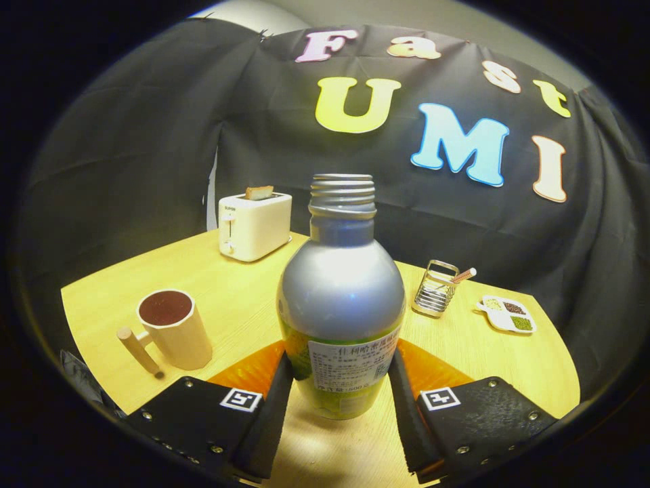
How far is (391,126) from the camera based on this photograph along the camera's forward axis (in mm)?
630

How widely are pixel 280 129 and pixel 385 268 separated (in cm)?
93.5

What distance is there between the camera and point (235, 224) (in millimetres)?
505

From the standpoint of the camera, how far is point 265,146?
0.856 meters

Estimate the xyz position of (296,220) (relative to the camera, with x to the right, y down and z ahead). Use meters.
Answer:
(-0.114, -0.106, 0.869)

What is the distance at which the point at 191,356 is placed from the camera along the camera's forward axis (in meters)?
0.196

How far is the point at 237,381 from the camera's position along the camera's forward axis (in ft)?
0.266

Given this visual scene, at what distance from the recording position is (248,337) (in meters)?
0.294

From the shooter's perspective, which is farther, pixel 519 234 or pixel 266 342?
pixel 519 234

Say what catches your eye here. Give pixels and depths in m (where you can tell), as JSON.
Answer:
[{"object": "wire holder", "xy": [435, 290]}, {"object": "small white dish", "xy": [506, 314], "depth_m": 0.351}, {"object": "beige cup", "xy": [175, 329], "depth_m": 0.174}, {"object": "wooden table", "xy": [227, 285], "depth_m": 0.429}, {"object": "white toaster", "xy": [255, 225], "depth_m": 0.513}, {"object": "silver bottle", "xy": [342, 291], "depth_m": 0.081}]

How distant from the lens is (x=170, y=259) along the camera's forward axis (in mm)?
502

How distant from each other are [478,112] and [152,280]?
1.102m

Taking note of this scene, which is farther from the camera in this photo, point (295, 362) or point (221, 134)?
point (221, 134)

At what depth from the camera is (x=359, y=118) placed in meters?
0.662

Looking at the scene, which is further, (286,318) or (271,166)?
(271,166)

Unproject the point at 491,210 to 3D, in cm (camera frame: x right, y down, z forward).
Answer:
(53.3, -13.2, 56.0)

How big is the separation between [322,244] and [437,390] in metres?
0.087

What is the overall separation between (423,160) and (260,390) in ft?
2.459
